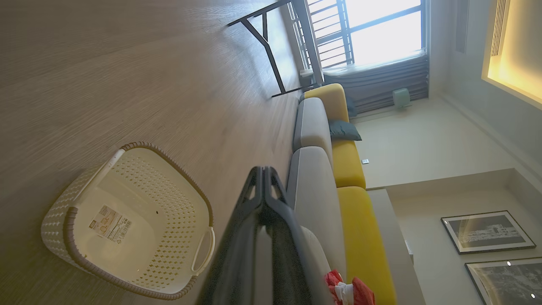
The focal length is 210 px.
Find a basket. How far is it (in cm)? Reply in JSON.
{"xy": [127, 225], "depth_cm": 48.0}
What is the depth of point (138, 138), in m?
0.569
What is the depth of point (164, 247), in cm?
52.6
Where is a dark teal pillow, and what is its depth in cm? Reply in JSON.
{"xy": [343, 130], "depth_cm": 289.9}
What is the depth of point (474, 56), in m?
2.690
